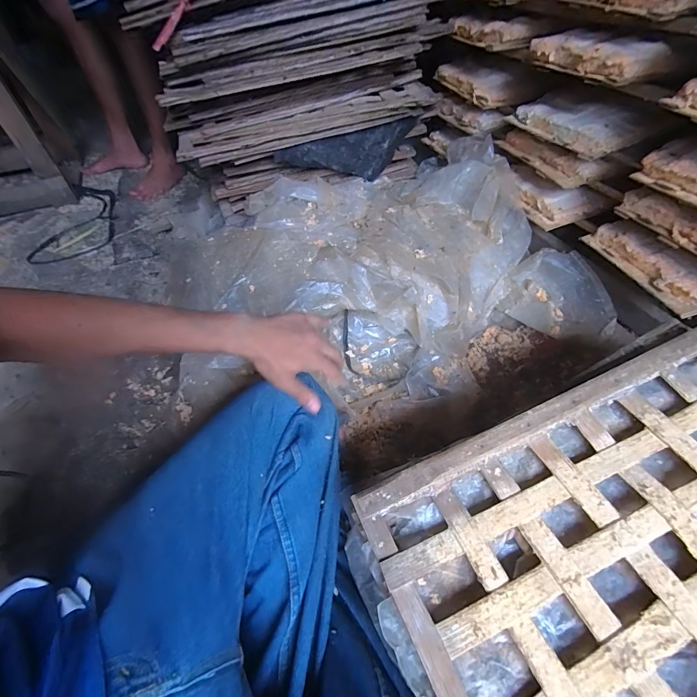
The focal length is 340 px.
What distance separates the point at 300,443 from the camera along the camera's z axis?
0.409 m

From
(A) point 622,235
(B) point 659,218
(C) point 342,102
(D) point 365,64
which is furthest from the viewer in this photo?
(C) point 342,102

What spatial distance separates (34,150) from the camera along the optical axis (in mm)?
1058

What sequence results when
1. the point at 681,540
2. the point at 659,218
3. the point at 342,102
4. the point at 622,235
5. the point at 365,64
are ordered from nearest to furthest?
1. the point at 681,540
2. the point at 659,218
3. the point at 622,235
4. the point at 365,64
5. the point at 342,102

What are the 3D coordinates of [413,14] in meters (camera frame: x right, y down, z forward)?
(0.127, -0.656, 0.670)

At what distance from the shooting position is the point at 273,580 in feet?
1.234

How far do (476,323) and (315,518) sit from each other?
1.599ft

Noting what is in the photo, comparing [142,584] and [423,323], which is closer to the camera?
[142,584]

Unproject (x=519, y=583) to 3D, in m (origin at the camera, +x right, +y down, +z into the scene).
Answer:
(0.157, 0.216, 0.314)

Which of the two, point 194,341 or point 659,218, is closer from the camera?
point 194,341

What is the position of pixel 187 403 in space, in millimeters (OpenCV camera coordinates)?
(-290, 99, 616)

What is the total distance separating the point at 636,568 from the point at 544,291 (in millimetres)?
549

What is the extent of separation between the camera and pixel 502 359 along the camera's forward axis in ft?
2.236

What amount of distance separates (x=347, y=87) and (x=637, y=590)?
3.137 ft

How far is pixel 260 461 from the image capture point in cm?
40.4

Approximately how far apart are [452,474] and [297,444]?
0.179 metres

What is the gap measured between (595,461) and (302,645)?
365mm

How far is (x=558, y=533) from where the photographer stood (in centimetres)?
35.0

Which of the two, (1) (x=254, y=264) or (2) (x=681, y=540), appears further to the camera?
(1) (x=254, y=264)

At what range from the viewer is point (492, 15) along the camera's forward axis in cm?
67.6

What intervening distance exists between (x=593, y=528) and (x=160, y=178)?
4.972 ft

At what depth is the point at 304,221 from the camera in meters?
0.787

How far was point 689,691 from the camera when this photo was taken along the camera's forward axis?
0.885ft
